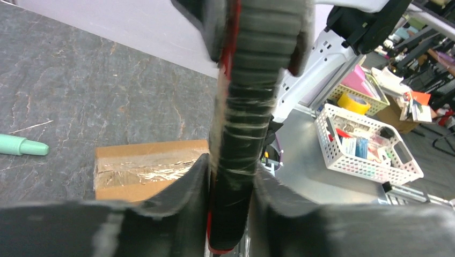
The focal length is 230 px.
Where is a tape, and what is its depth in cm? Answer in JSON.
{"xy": [351, 103], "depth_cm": 82.7}
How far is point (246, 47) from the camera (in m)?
0.063
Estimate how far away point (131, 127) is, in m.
0.529
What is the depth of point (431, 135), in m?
3.085
